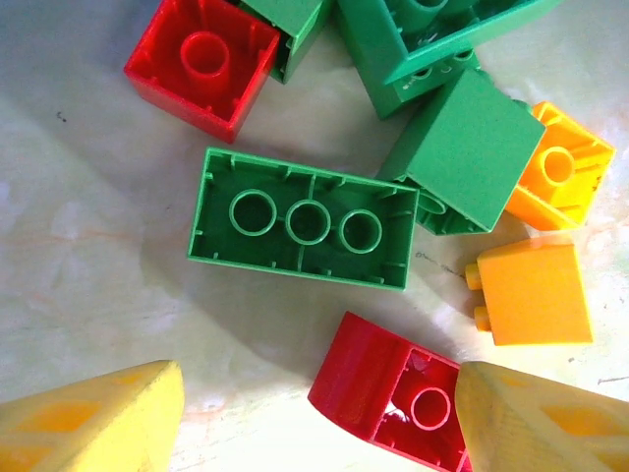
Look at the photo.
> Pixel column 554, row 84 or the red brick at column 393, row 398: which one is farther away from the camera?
Pixel column 554, row 84
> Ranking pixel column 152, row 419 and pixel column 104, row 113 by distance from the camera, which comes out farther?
Pixel column 104, row 113
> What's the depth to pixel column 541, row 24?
153 mm
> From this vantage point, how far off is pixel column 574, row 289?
119 mm
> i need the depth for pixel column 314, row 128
135 mm
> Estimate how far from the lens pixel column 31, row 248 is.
117 mm
